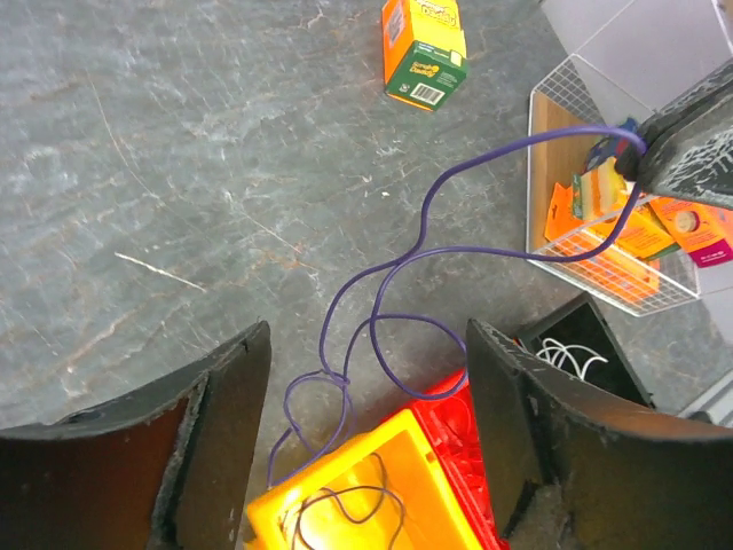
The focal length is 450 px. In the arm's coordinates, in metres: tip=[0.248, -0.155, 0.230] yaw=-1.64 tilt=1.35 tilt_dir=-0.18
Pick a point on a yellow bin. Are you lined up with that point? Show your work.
Yellow bin: at (393, 457)
Spot straight below the gripper: (241, 423)
Offset right in the picture ≈ 0.105 m
Offset up in the picture ≈ -0.023 m
Picture right, in the arm's axes = (cos(yaw), sin(yaw)) = (cos(-1.64), sin(-1.64)) = (-0.069, -0.998)
Picture up, in the arm's axes = (-sin(yaw), cos(yaw)) = (0.998, -0.069)
Move = offset right × picture right + offset up × picture up = 0.105 × (-0.069, -0.998) + (-0.023) × (0.998, -0.069) = (-0.030, -0.103) m
Goal = tip + move = (0.248, -0.155) + (-0.030, -0.103) = (0.218, -0.258) m
Distance to move = √((-0.030)² + (-0.103)²) = 0.107 m
Lined up (within 0.02 m)? 0.107 ≥ 0.02, so no
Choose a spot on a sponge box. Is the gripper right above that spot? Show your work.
Sponge box: at (424, 39)
Spot straight below the gripper: (241, 423)
Offset right in the picture ≈ 0.129 m
Offset up in the picture ≈ 0.392 m
Picture right, in the arm's axes = (cos(yaw), sin(yaw)) = (cos(-1.64), sin(-1.64)) = (-0.069, -0.998)
Picture up, in the arm's axes = (-sin(yaw), cos(yaw)) = (0.998, -0.069)
Move = offset right × picture right + offset up × picture up = 0.129 × (-0.069, -0.998) + 0.392 × (0.998, -0.069) = (0.382, -0.156) m
Goal = tip + move = (0.248, -0.155) + (0.382, -0.156) = (0.630, -0.311) m
Distance to move = √(0.382² + (-0.156)²) = 0.413 m
Lined up (within 0.02 m)? 0.413 ≥ 0.02, so no
